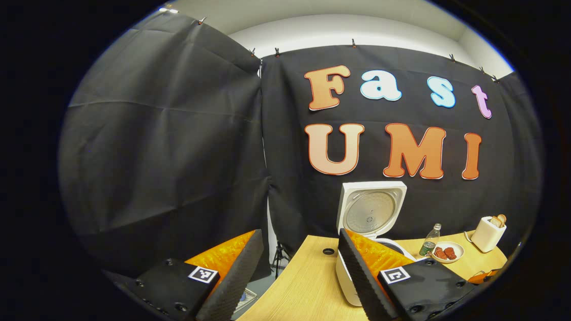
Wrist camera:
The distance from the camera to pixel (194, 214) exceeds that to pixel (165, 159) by 9.0 cm.
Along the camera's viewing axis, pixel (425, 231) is 59.0 cm out.
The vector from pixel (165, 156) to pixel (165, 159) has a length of 1.4 cm.
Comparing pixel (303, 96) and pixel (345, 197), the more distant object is pixel (303, 96).
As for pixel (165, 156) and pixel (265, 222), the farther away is pixel (265, 222).
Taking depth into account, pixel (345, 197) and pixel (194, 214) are 57.8 cm apart.
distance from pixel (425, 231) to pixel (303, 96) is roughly 119.9 cm
